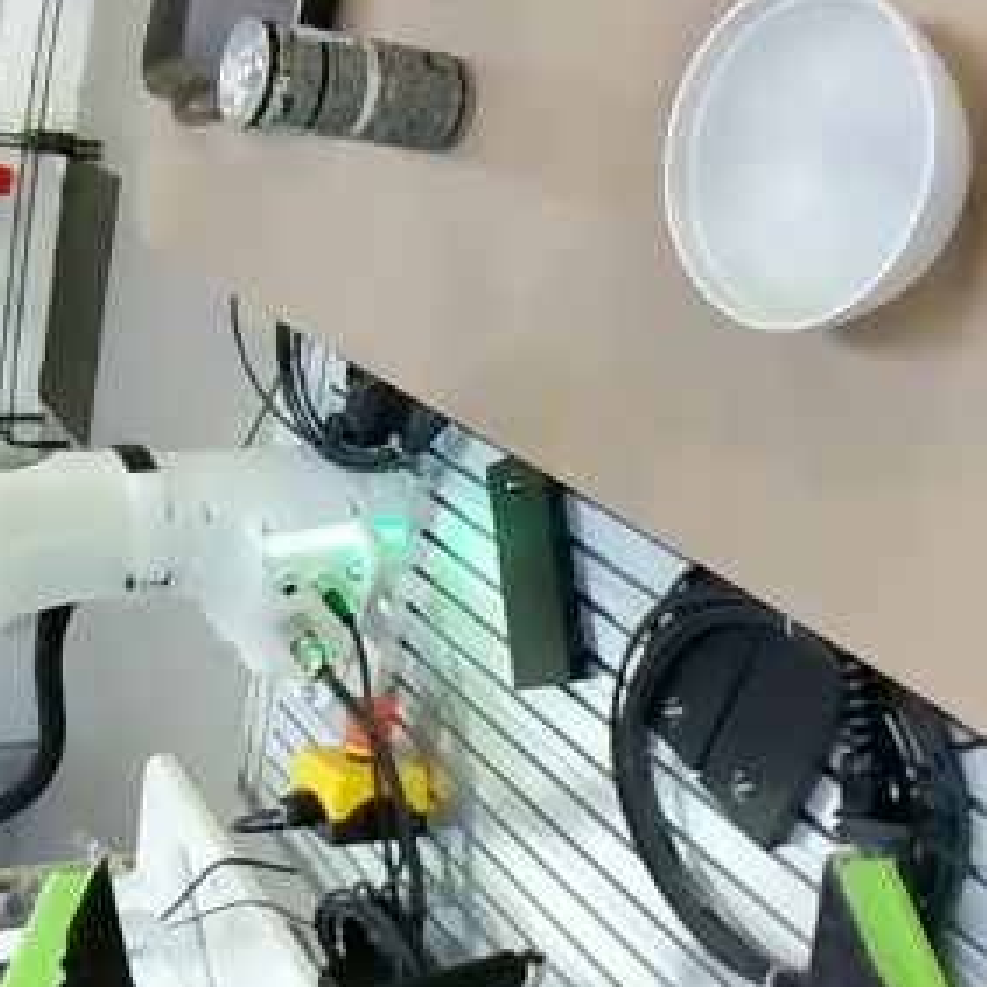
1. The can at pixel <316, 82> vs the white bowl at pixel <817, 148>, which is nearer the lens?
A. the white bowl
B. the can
A
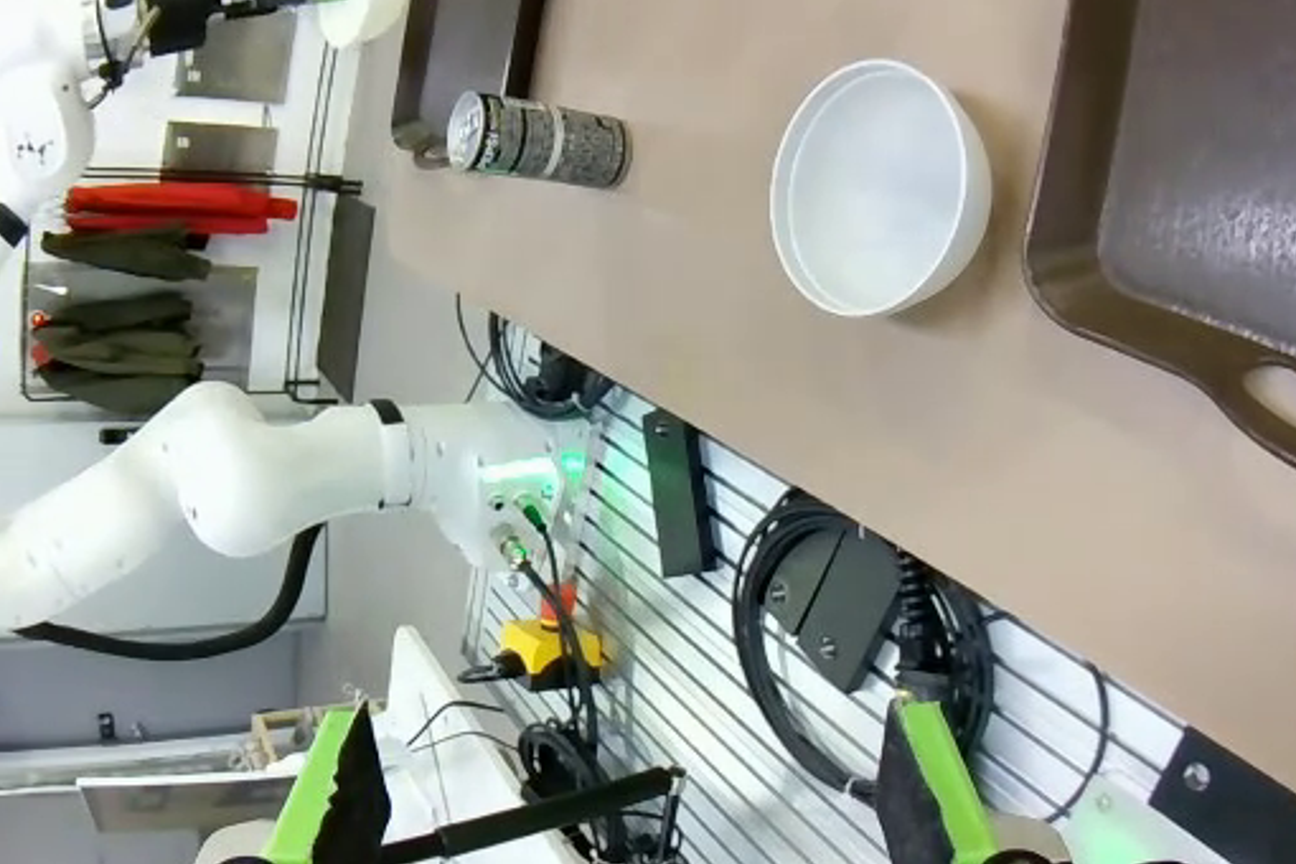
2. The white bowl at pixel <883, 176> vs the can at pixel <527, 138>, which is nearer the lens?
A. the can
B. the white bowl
B
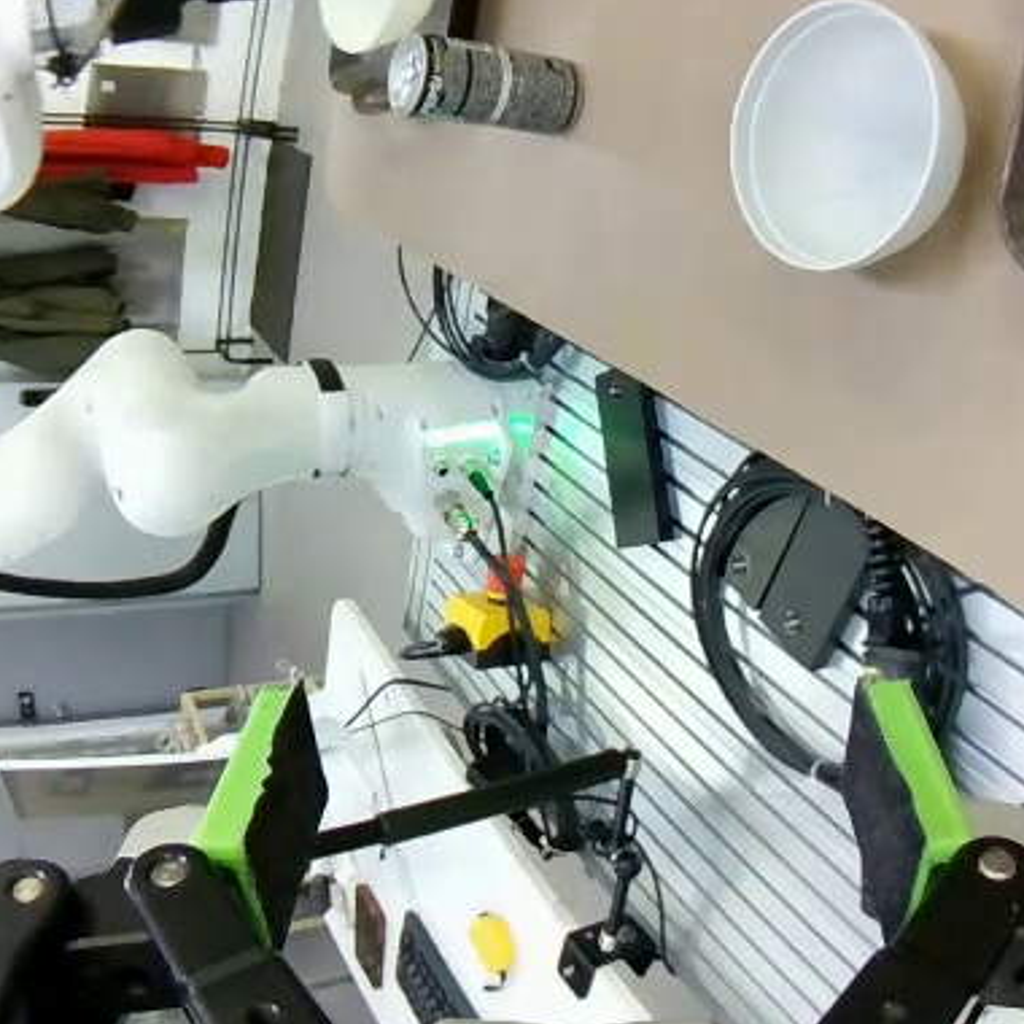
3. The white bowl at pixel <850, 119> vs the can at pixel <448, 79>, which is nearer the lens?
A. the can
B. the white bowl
B
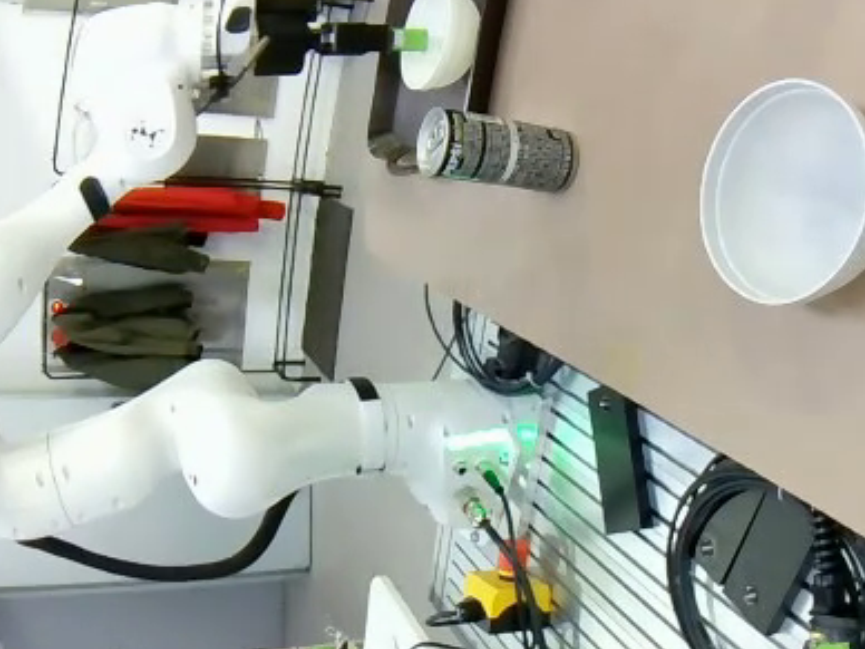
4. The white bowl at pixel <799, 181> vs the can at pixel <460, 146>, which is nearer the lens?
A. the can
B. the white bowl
B
